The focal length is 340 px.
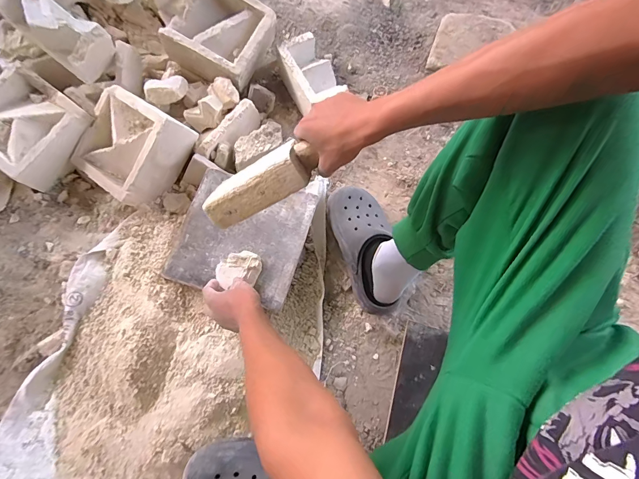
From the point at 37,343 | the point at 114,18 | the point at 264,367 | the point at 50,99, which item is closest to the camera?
the point at 264,367

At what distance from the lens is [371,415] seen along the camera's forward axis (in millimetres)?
623

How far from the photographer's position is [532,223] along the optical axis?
368 millimetres

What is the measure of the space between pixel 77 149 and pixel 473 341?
0.853m

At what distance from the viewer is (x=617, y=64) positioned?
0.791ft

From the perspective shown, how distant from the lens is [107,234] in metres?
0.712

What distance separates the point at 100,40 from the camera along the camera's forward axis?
70.8 centimetres

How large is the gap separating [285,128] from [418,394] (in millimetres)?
666

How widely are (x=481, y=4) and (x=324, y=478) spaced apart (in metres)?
1.268

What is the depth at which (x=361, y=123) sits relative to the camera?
0.366 metres

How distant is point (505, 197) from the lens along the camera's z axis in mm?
386

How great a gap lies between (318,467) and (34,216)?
0.825m

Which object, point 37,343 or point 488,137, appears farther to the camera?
point 37,343

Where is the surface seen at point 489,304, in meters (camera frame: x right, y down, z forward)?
(0.194, 0.075, 0.386)

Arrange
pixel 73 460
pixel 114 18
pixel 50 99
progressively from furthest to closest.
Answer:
pixel 114 18, pixel 50 99, pixel 73 460

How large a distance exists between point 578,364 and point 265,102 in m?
0.767

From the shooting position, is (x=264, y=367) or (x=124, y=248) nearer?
(x=264, y=367)

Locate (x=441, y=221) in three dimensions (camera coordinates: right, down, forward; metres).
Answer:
(0.175, -0.026, 0.484)

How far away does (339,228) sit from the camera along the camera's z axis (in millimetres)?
679

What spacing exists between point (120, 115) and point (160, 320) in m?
0.433

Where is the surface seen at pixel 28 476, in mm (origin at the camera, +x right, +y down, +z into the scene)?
(-489, 397, 565)

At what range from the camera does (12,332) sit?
663 mm

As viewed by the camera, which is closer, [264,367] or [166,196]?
[264,367]
